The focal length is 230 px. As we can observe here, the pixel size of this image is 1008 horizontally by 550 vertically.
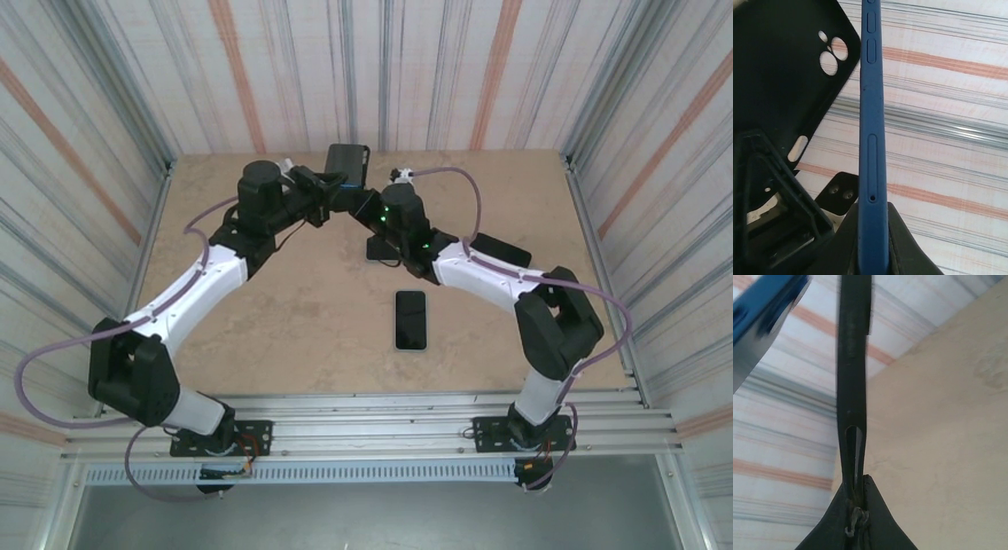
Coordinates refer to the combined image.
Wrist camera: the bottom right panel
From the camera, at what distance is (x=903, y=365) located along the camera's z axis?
1.727 ft

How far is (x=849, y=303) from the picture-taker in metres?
0.08

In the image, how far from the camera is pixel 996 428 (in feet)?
0.98

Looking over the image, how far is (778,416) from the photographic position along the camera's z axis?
665mm

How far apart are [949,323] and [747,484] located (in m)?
0.60

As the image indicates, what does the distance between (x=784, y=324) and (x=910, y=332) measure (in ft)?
0.91

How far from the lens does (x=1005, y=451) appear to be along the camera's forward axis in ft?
0.92

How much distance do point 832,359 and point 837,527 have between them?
55.3 centimetres

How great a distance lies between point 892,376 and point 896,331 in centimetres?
10.8

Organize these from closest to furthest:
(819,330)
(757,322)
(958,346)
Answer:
(757,322), (958,346), (819,330)

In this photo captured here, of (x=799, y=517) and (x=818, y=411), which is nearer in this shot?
(x=799, y=517)

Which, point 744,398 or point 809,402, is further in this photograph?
point 809,402

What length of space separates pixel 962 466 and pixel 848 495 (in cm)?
28.5

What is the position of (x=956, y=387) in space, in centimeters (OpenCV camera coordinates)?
(13.9, -4.1, 37.4)

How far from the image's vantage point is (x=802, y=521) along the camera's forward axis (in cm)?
61.4

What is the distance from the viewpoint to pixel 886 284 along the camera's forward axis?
15.40 inches

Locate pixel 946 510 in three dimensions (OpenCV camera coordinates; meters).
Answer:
(0.105, 0.134, 0.317)

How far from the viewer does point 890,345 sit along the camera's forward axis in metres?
0.52

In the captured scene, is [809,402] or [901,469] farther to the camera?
[809,402]

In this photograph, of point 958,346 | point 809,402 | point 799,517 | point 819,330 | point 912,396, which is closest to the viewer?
point 958,346

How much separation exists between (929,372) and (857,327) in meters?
0.39

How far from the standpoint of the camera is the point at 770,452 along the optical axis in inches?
24.47

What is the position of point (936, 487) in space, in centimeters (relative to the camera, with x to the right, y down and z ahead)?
(9.8, 11.1, 34.3)
